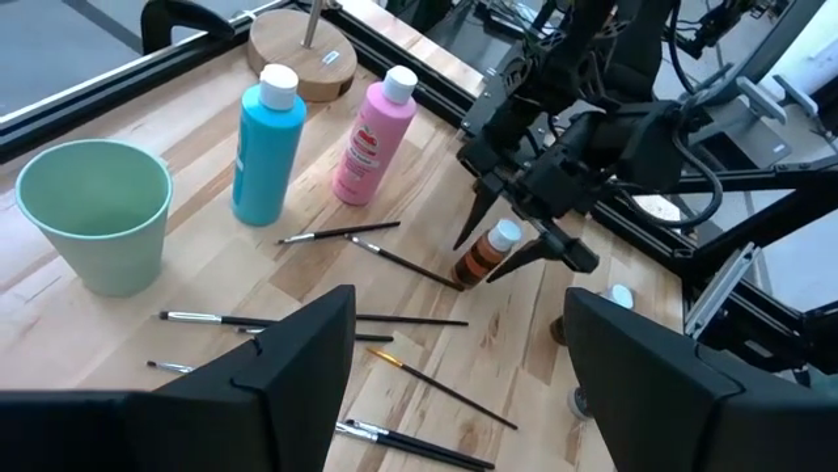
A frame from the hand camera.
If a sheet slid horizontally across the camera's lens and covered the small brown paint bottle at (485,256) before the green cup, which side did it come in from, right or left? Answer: Right.
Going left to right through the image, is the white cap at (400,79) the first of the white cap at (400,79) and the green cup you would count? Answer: No.
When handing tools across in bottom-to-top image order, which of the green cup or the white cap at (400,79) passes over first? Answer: The green cup.
